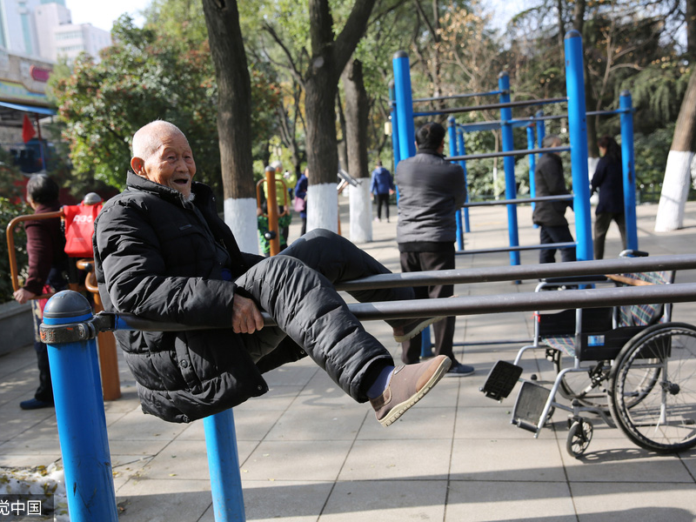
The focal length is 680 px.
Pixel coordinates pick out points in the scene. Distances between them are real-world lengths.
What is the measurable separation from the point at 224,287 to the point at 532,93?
79.1 feet

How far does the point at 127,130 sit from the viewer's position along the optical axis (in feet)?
59.2

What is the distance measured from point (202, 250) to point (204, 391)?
56 cm

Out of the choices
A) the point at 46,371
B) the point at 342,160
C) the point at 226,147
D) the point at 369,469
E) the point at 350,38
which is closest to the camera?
the point at 369,469

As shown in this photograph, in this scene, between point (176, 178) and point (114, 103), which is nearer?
point (176, 178)

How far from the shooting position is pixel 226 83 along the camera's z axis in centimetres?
784

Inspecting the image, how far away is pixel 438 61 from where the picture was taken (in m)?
20.7

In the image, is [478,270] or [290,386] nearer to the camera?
[478,270]

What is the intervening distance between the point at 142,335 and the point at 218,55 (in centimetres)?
624

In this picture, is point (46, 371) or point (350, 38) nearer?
point (46, 371)

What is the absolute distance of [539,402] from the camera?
3.93 meters

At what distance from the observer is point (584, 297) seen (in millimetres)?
1747

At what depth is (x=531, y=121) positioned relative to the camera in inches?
370

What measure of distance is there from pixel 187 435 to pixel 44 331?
111 inches

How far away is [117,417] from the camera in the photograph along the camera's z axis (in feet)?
15.9

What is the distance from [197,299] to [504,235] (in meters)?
12.3

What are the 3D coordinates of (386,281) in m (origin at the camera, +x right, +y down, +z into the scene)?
(0.13, 0.07, 2.38)

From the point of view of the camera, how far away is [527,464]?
3.62 m

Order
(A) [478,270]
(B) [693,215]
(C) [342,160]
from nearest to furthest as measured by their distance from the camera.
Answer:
1. (A) [478,270]
2. (B) [693,215]
3. (C) [342,160]

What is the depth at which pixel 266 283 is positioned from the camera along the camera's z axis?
2.11 metres

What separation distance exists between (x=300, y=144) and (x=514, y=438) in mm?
40356

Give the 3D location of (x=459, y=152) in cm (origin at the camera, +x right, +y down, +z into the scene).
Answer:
(210, -203, 1287)

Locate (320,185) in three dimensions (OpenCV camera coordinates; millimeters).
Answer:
(-436, -1194, 10854)
